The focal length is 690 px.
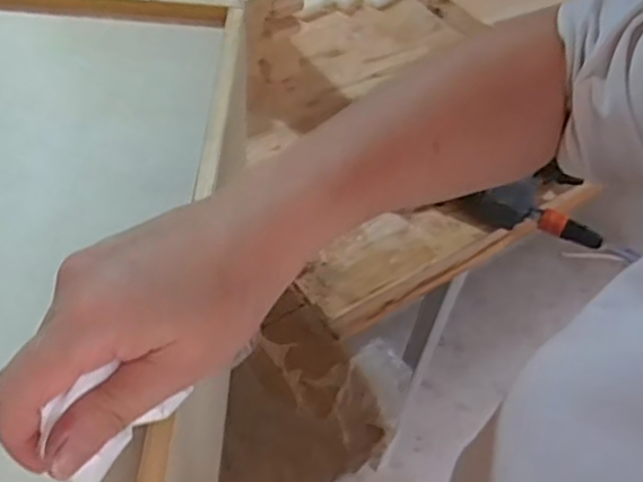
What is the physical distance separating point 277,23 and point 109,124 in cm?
40.6

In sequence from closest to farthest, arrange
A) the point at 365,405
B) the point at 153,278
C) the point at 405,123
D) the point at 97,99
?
the point at 153,278 → the point at 405,123 → the point at 97,99 → the point at 365,405

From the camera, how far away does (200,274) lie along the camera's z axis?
9.99 inches

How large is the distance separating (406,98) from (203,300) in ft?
0.480

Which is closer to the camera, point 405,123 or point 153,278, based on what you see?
point 153,278

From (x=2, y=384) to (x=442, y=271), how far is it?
0.532 meters

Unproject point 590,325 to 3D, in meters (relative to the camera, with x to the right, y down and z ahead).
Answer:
(0.110, 0.034, 0.288)

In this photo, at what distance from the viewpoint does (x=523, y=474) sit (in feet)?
0.921

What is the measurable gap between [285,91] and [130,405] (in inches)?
25.38

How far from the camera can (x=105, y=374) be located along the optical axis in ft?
0.808

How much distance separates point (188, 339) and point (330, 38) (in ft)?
2.418

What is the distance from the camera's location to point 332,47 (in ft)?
2.966

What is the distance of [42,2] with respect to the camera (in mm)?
467

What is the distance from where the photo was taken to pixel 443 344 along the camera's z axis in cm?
156.4

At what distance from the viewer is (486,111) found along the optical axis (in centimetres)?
32.4

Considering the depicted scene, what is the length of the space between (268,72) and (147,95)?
1.378ft

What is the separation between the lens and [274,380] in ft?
1.949

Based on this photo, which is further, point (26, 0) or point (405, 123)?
point (26, 0)

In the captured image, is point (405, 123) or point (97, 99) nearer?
point (405, 123)

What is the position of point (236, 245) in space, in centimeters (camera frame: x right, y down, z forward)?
(-3.3, 0.1, 26.5)

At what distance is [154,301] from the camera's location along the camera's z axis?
0.243 m

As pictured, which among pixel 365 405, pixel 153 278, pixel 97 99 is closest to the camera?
pixel 153 278

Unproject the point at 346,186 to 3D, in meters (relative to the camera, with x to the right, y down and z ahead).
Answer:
(0.010, -0.023, 0.284)
